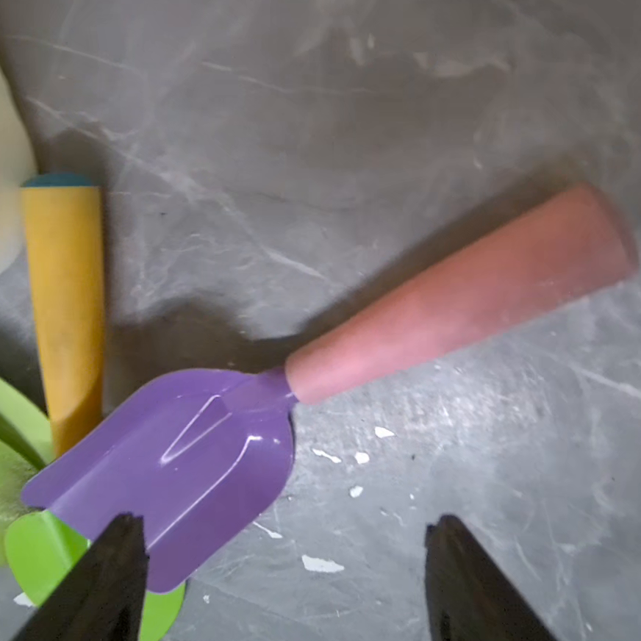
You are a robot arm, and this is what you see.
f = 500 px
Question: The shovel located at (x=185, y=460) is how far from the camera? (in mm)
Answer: I'd estimate 177 mm.

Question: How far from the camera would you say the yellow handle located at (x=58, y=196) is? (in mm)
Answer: Maybe 164 mm.

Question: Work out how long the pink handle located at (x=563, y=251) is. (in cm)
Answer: It's 10.0 cm long.

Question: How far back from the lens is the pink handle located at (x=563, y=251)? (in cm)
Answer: 12.4 cm or so.

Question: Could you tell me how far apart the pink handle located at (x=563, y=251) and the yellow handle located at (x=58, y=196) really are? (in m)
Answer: Best guess: 0.150 m.

